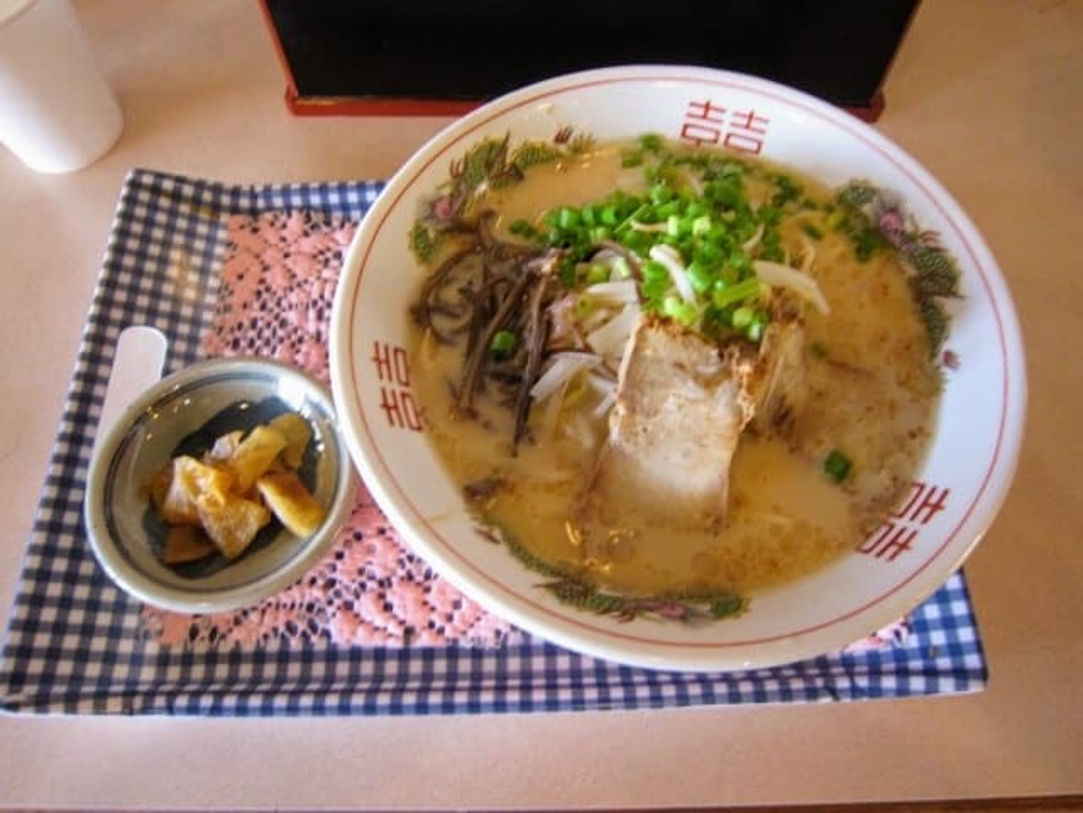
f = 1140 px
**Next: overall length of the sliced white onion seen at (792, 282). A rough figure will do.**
3 cm

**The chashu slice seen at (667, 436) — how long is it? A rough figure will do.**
7 cm

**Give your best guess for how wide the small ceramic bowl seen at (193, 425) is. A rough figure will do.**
9 cm

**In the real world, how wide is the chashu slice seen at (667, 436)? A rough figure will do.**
4 cm

